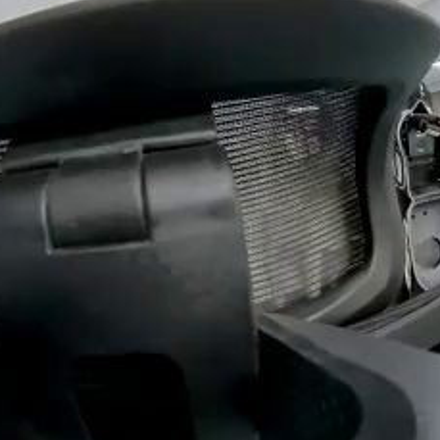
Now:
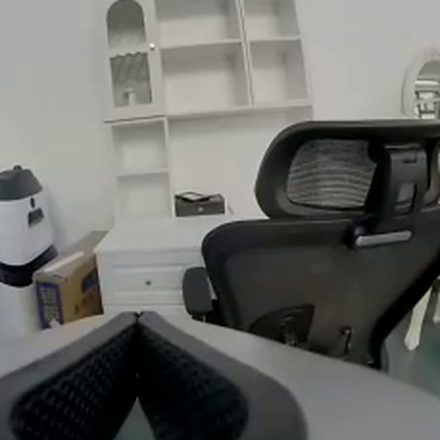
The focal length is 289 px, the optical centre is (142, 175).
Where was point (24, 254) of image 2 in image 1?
out of view
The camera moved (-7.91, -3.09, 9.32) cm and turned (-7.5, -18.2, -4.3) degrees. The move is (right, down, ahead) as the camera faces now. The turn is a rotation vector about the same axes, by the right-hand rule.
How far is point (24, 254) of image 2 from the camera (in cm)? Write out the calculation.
In image 1: out of view, so can't triangulate
Estimated depth: about 117.6 cm
